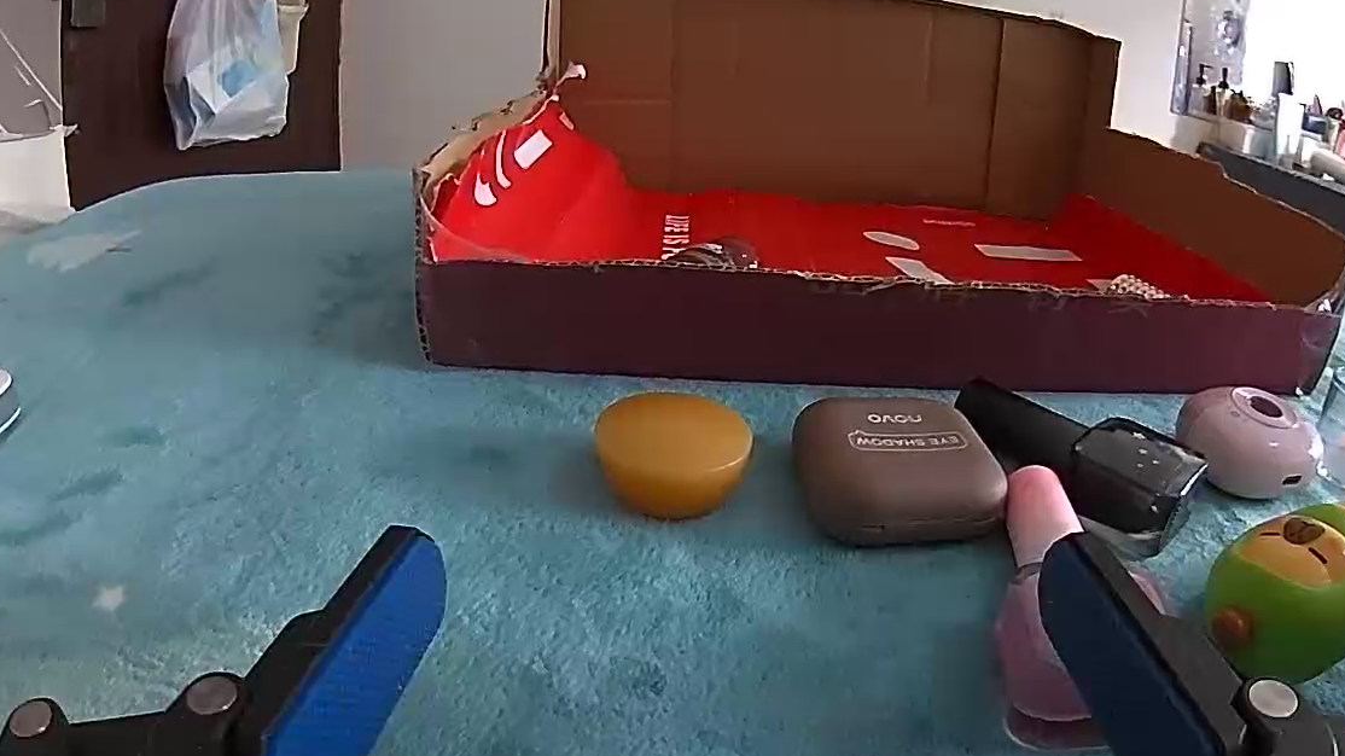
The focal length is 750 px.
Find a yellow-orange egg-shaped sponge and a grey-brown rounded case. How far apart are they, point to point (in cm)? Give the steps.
Yellow-orange egg-shaped sponge: pixel (673, 458), depth ≈ 16.6 cm
Grey-brown rounded case: pixel (888, 474), depth ≈ 16.5 cm
Gap in the image plane ≈ 4.9 cm
Depth gap = 16.6 - 16.5 = 0.1 cm
Straight-line distance = √(gap in the image plane² + depth gap²) = √(4.9² + 0.1²) = 4.9 cm
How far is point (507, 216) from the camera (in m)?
0.292
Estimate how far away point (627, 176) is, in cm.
46.0
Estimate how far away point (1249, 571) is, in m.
0.118
